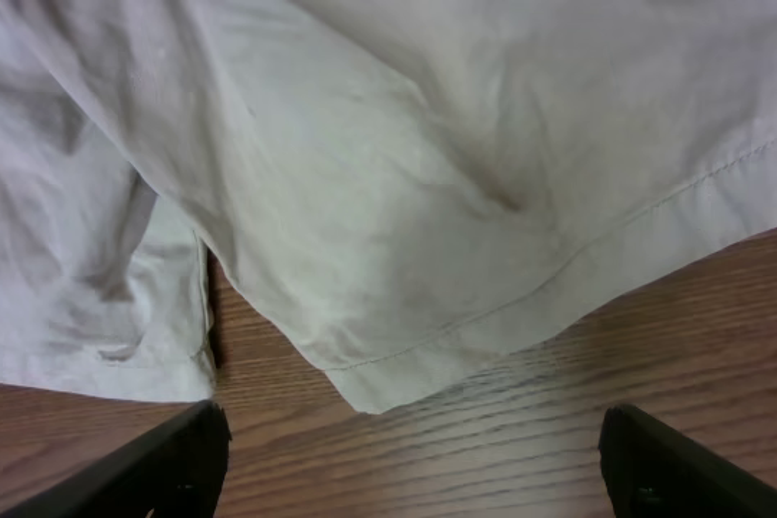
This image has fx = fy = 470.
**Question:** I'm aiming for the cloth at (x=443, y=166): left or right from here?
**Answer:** right

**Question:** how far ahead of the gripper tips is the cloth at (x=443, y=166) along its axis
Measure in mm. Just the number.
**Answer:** 129

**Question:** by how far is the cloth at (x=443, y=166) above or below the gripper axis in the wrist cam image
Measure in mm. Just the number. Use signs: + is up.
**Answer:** 23

